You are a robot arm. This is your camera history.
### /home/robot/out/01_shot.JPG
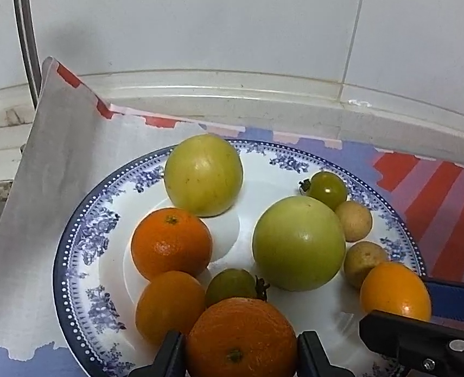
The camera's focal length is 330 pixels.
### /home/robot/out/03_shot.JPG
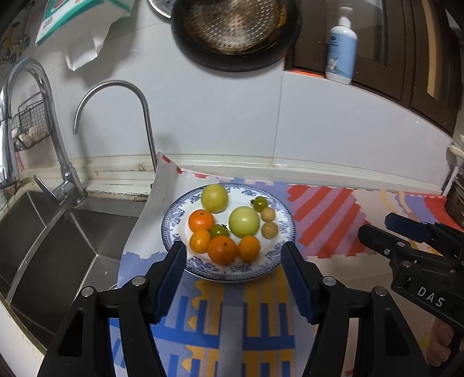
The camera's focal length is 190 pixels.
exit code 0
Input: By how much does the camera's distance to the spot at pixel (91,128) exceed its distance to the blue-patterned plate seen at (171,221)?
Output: 6.7 centimeters.
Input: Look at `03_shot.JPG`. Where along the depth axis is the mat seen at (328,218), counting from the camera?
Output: 33.3 centimeters.
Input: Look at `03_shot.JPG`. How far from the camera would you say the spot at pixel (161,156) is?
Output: 31.9 centimeters.
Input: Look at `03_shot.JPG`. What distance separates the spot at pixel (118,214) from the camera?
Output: 35.3 centimeters.
